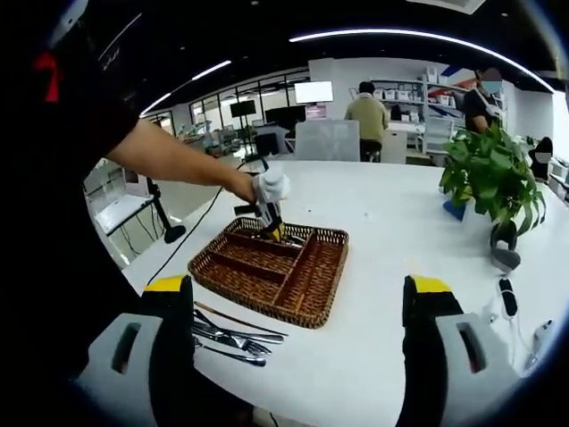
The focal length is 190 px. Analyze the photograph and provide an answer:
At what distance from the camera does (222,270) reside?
18.43 inches

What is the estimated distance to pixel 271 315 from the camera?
0.333 m

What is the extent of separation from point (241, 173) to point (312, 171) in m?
0.733

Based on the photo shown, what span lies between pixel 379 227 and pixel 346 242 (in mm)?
174

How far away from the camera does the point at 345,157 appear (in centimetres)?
116.5

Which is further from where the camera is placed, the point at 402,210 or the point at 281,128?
the point at 281,128

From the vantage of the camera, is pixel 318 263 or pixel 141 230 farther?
pixel 141 230

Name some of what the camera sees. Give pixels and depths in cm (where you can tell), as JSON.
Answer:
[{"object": "potted plant", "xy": [489, 182]}, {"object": "wicker tray", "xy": [307, 307], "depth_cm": 34.3}]

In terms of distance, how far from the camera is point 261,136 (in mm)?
4445

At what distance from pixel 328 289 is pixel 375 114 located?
91.05 inches

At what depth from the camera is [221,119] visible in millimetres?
5471

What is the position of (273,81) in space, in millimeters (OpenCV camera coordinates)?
(-385, -4036, 4785)

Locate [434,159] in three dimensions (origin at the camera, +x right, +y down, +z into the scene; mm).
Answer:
(2091, -713, 1938)

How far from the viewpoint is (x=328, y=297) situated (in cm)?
30.9

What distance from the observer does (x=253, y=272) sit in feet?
1.413

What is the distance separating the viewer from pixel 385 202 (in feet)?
2.127

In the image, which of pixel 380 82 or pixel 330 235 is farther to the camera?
pixel 380 82

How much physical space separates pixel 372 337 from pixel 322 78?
18.426ft
